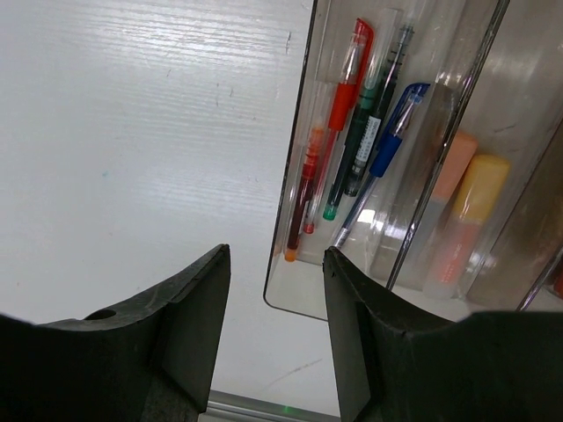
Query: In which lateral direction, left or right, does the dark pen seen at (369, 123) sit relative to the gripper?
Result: right
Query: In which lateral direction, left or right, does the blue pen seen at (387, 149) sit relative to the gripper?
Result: right
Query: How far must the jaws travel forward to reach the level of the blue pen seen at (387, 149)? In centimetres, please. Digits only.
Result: 9.4
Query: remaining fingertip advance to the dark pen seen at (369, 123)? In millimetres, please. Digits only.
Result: 103
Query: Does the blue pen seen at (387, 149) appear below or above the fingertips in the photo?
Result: above
